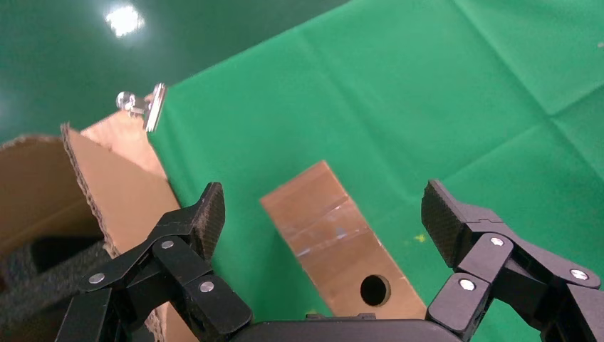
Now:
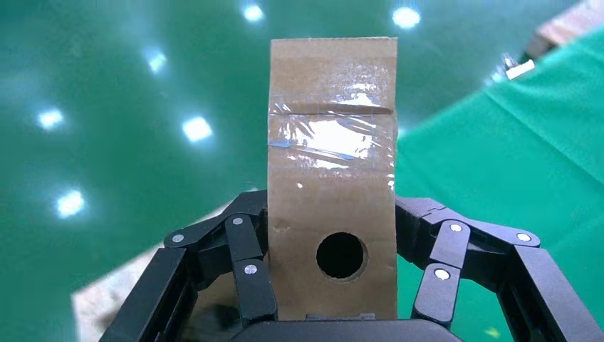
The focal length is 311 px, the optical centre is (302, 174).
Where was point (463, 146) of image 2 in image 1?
[391, 40]
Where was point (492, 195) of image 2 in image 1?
[414, 106]
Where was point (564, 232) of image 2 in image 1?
[484, 154]
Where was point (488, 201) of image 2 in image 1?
[409, 113]
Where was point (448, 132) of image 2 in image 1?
[375, 19]
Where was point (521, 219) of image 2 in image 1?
[441, 136]
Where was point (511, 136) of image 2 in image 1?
[451, 32]
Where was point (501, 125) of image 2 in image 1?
[442, 16]
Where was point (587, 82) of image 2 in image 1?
out of view
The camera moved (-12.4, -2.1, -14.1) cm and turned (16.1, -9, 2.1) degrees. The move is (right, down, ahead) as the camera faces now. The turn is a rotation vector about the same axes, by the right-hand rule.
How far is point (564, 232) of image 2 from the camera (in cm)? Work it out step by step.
In image 1: (484, 154)
Lens distortion: small
Corrected for the turn = (484, 154) rotated by (-16.1, 9, -2.1) degrees = (562, 237)
Shift in y = 237 - 232 = 5 px, too small to triangulate
Estimated depth ≈ 57.0 cm
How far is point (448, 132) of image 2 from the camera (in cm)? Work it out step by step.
In image 1: (375, 19)
Lens distortion: small
Corrected for the turn = (375, 19) rotated by (-16.1, 9, -2.1) degrees = (415, 109)
Shift in x = 415 - 448 = -33 px
Pixels from centre = 415 - 302 = 113 px
Depth = (focal length × move right - pixels from centre × move ahead) / shift = (311 × (-12.4) - 113 × (-14.1)) / (-33) = (-3856.4 - (-1593.3)) / (-33) = -2263.1 / (-33) = 68.6 cm
